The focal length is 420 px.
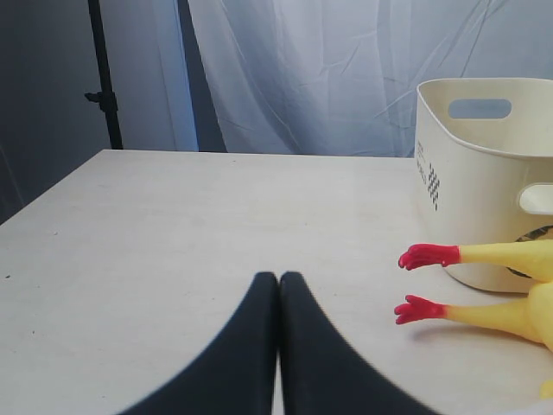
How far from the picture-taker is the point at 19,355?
35.6cm

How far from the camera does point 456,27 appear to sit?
696mm

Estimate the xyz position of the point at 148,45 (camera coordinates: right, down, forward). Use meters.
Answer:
(-0.305, -0.343, 1.029)

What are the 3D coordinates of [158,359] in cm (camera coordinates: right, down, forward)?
(-9.4, 13.8, 34.7)

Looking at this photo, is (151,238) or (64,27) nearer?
(151,238)

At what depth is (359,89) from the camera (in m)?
0.79

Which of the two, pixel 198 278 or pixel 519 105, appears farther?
pixel 519 105

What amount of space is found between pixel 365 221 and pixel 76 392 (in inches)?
13.40

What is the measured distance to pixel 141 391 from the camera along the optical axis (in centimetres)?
32.2

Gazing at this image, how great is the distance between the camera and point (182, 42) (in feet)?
3.17

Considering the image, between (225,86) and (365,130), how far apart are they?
325mm

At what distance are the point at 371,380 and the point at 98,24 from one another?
0.82 metres

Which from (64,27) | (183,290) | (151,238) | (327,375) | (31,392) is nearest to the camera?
(327,375)

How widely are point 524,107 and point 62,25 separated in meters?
1.01

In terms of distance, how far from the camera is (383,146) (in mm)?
838

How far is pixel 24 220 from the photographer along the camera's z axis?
547mm

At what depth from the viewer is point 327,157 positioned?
68.4 cm

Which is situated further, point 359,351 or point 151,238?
point 151,238

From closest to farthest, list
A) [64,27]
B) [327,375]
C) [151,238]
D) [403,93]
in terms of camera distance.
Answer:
[327,375] < [151,238] < [403,93] < [64,27]

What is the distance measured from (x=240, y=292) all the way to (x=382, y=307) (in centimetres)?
13.3

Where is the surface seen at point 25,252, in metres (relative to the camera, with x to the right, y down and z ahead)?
(-0.280, 0.073, 0.483)

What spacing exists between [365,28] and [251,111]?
318 mm

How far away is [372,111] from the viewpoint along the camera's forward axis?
806 millimetres
